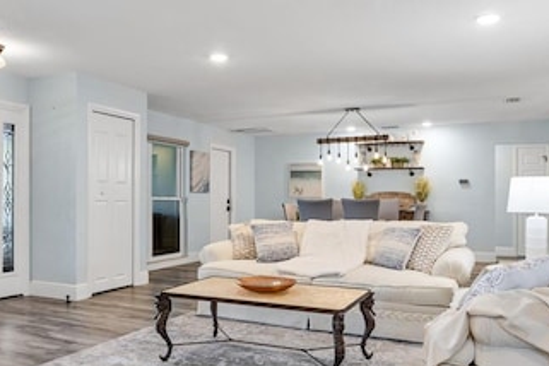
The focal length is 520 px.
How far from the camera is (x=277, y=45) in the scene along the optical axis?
4.44 metres

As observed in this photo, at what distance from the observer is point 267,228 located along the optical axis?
5184 mm

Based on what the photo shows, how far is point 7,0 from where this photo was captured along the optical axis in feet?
11.1

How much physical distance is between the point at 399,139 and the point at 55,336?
7233 millimetres

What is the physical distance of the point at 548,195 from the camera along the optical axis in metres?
4.20

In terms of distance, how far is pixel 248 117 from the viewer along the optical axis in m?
8.21

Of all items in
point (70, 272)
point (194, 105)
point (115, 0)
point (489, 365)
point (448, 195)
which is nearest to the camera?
point (489, 365)

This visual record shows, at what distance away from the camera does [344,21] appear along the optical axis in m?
3.90

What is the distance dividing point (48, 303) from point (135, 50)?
2659mm

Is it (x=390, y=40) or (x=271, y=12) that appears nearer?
(x=271, y=12)

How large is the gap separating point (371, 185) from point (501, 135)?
7.70 ft

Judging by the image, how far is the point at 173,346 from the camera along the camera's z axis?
12.1 feet

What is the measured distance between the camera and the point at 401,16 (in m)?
3.82

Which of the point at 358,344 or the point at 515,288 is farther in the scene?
the point at 358,344

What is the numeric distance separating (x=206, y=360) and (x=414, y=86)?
4093 mm

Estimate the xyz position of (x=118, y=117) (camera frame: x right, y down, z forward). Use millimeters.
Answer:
(-1797, -752, 5916)

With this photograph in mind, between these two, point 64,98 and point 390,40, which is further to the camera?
point 64,98

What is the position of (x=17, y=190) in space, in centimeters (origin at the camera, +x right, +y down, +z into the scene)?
(-274, 8, 541)

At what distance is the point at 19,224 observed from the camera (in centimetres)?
542

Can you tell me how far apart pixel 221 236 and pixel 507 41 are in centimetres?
619

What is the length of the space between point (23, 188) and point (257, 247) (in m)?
2.62

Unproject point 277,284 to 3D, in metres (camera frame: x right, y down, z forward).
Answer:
(0.01, 0.66, 3.38)

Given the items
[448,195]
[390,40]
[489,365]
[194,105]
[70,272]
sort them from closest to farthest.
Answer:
[489,365], [390,40], [70,272], [194,105], [448,195]
